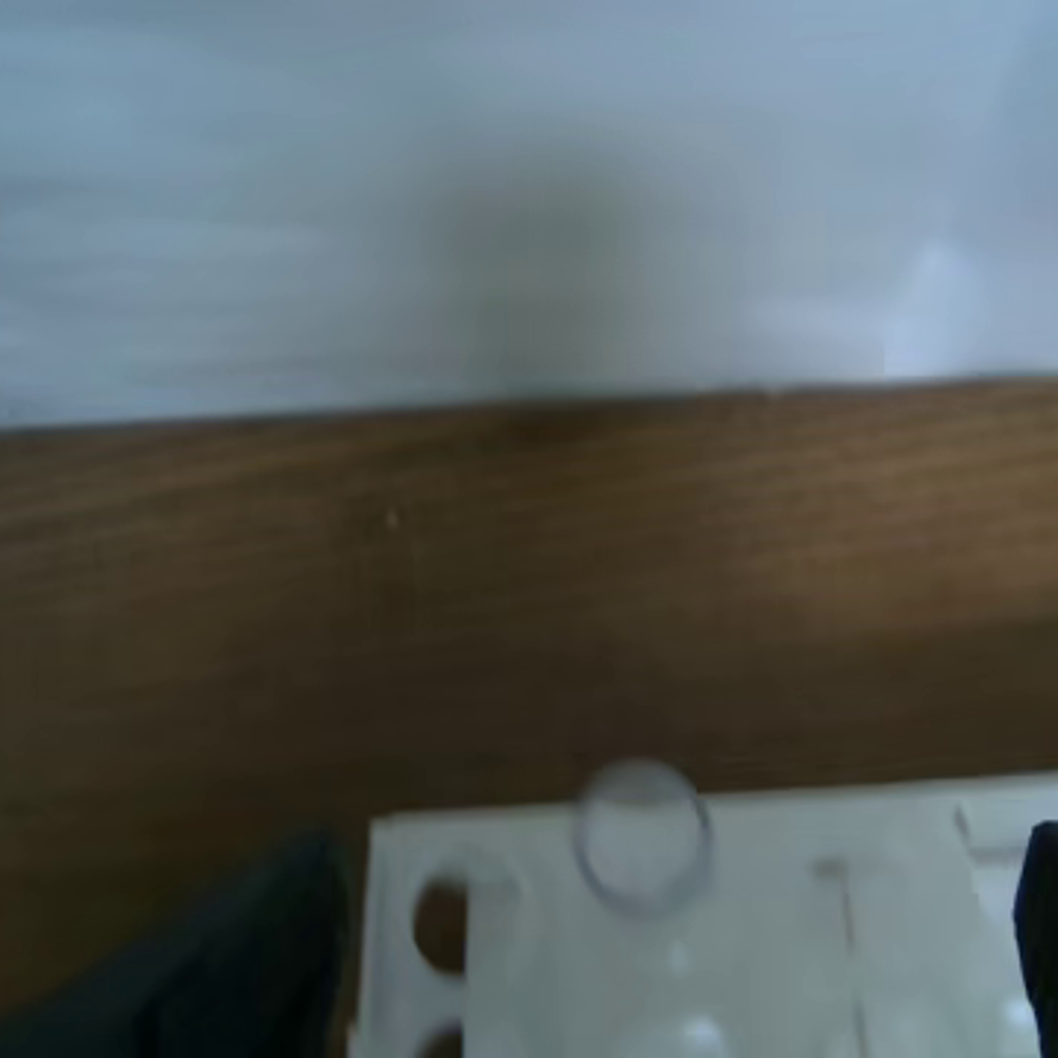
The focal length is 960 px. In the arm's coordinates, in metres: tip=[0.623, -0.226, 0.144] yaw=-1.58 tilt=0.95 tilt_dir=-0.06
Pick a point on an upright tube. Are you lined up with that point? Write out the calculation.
Upright tube: at (642, 833)
Where the gripper would land if lowered vertically: (670, 931)
Gap right in the image ≈ -0.005 m
Gap up in the image ≈ 0.014 m
Image right, in the arm's axes = (cos(yaw), sin(yaw)) = (cos(-1.58), sin(-1.58)) = (-0.009, -1.000)
Image up, in the arm's axes = (-sin(yaw), cos(yaw)) = (1.000, -0.009)
Move = gap right × image right + gap up × image up = -0.005 × (-0.009, -1.000) + 0.014 × (1.000, -0.009) = (0.014, 0.005) m
Goal = tip + move = (0.623, -0.226) + (0.014, 0.005) = (0.637, -0.221) m
Distance to move = √(0.014² + 0.005²) = 0.015 m
Lined up (within 0.02 m)? 0.015 < 0.02, so yes
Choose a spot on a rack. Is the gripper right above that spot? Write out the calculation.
Rack: at (933, 927)
Where the gripper would land if lowered vertically: (670, 931)
Gap right in the image ≈ 0.041 m
Gap up in the image ≈ 0.002 m
Image right, in the arm's axes = (cos(yaw), sin(yaw)) = (cos(-1.58), sin(-1.58)) = (-0.009, -1.000)
Image up, in the arm's axes = (-sin(yaw), cos(yaw)) = (1.000, -0.009)
Move = gap right × image right + gap up × image up = 0.041 × (-0.009, -1.000) + 0.002 × (1.000, -0.009) = (0.002, -0.041) m
Goal = tip + move = (0.623, -0.226) + (0.002, -0.041) = (0.625, -0.267) m
Distance to move = √(0.002² + (-0.041)²) = 0.041 m
Lined up (within 0.02 m)? 0.041 ≥ 0.02, so no
